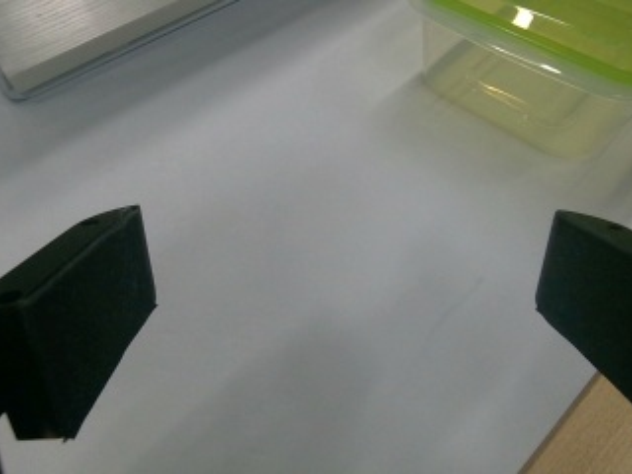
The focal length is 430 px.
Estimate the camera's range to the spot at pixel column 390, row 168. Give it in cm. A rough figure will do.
18
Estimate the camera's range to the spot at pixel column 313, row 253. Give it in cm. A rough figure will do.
16
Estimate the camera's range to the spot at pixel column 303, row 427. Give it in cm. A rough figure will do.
13
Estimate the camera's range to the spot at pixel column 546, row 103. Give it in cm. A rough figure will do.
20
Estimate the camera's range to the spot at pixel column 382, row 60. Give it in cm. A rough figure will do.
22
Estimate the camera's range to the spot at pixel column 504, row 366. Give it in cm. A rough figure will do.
14
